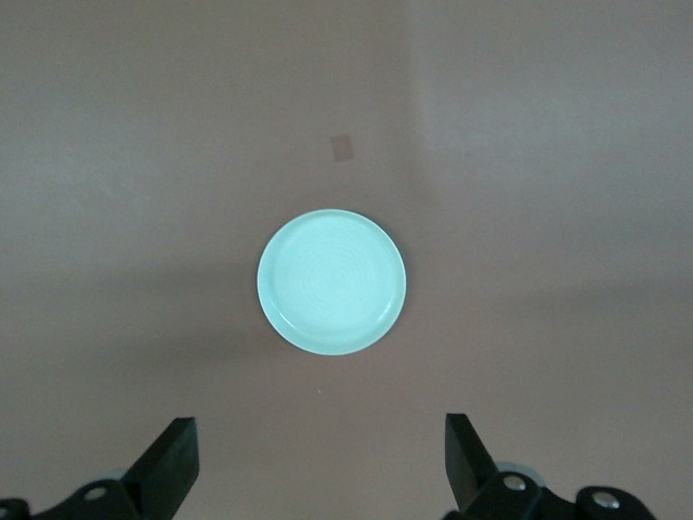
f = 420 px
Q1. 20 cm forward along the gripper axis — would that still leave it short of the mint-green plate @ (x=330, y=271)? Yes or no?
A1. Yes

